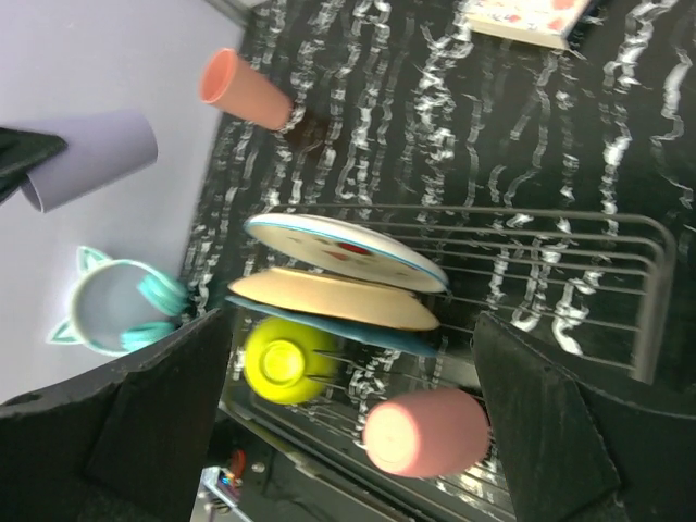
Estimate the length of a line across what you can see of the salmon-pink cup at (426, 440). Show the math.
Physical size ~ 6.4 cm
Edges: (420, 392), (431, 475)
Size in pixels = sqrt((431 - 420)**2 + (475 - 392)**2) = 84 px
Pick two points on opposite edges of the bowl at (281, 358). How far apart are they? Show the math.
Physical size ~ 10.4 cm
Edges: (245, 351), (333, 376)
Size in pixels = sqrt((333 - 245)**2 + (376 - 351)**2) = 91 px
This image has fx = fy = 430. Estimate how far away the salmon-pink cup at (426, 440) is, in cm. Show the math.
Distance = focal length * physical size / size in pixels = 430 * 6.4 / 84 = 32.8 cm
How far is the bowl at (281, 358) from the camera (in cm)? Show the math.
Distance = focal length * physical size / size in pixels = 430 * 10.4 / 91 = 49.1 cm
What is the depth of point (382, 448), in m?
0.331
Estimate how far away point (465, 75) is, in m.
0.509
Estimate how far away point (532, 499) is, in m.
0.098
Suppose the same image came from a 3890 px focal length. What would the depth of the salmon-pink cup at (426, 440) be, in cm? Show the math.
Distance = focal length * physical size / size in pixels = 3890 * 6.4 / 84 = 296.4 cm
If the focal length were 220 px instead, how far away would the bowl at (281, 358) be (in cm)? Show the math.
Distance = focal length * physical size / size in pixels = 220 * 10.4 / 91 = 25.1 cm
